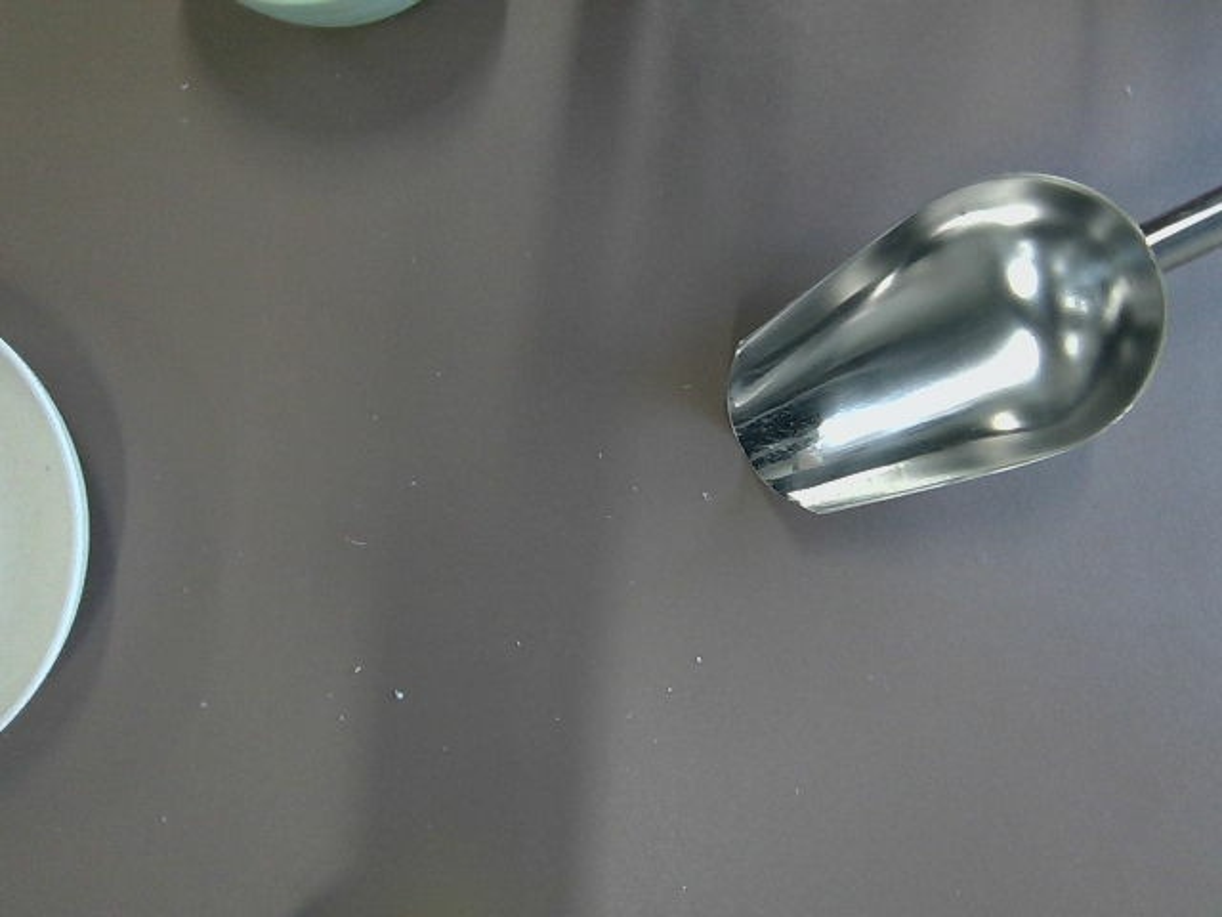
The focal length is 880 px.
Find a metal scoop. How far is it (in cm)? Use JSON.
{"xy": [957, 344], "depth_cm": 30.2}
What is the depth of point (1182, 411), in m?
0.329
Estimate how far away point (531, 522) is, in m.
0.344
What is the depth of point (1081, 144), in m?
0.336
